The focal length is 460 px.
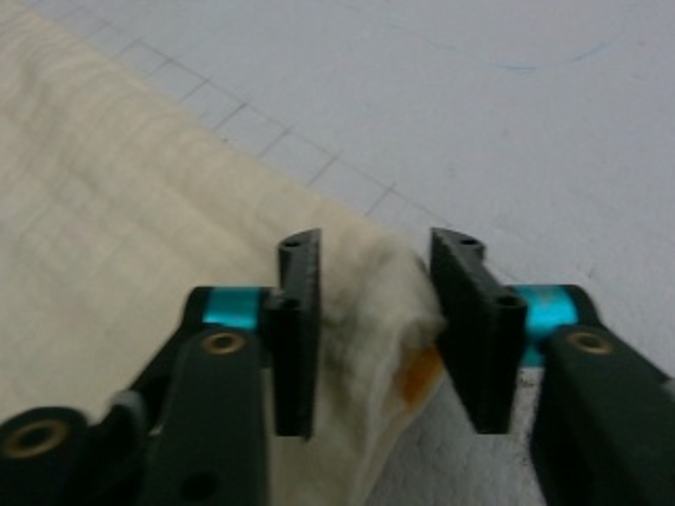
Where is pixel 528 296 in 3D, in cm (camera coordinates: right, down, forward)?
(3.1, 0.7, 7.6)

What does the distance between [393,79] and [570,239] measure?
0.247 ft

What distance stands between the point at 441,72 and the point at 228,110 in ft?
0.232

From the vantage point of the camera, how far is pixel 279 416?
73 mm

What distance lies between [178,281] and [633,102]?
0.140 meters

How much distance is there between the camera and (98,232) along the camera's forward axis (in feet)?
0.373

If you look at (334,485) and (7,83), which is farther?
(7,83)

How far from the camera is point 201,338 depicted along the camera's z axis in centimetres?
6.8

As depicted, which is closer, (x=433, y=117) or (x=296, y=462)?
(x=296, y=462)

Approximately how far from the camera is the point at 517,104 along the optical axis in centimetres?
14.1

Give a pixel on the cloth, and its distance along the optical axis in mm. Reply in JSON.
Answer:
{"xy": [41, 190], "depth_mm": 135}

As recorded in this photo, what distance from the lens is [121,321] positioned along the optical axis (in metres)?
0.114

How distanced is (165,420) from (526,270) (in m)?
0.092

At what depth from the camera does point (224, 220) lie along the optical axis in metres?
0.107

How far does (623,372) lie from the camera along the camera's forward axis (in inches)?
2.41

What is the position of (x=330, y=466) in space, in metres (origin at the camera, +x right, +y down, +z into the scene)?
(-0.001, 0.038, 0.082)

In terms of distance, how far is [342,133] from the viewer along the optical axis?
0.460 feet
